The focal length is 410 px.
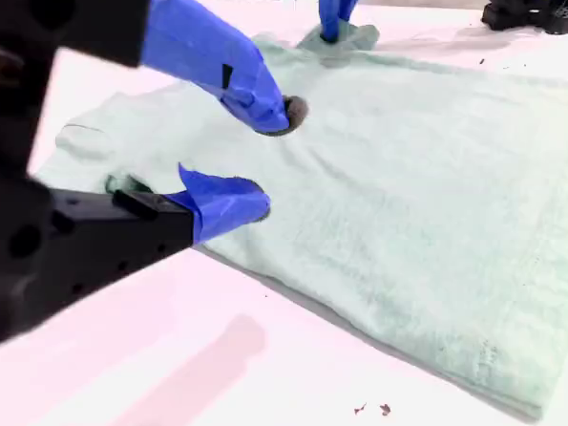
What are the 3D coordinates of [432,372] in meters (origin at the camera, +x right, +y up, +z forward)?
(0.031, -0.036, 0.086)

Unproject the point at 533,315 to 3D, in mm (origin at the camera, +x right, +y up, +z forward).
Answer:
(54, -24, 88)

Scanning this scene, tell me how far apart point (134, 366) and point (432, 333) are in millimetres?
68

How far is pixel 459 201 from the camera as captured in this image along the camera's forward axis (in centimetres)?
11.6

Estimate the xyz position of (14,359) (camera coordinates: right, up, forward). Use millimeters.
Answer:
(-63, -38, 106)

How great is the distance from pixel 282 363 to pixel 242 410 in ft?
0.04

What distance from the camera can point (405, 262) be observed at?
0.10m

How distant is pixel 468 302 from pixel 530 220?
35mm

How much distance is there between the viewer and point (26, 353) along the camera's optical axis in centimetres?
10.7

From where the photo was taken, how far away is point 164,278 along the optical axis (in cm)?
11.8

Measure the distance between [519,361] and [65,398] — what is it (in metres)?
0.10

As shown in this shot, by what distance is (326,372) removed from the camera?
0.296ft

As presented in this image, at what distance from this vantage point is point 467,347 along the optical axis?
0.09 metres

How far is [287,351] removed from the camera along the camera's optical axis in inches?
3.76

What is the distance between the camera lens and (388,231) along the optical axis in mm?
112

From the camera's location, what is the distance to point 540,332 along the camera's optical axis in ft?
0.28

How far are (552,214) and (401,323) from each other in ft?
0.18

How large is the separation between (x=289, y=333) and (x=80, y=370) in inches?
1.90
